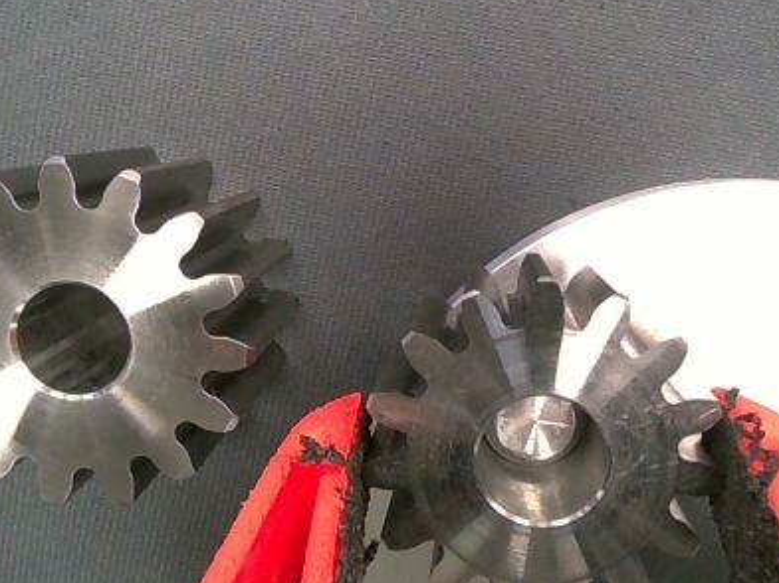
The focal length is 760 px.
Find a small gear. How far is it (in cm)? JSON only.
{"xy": [127, 236], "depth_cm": 10.2}
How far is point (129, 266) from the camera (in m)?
0.10
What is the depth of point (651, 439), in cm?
8.5
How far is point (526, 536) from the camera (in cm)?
8.5
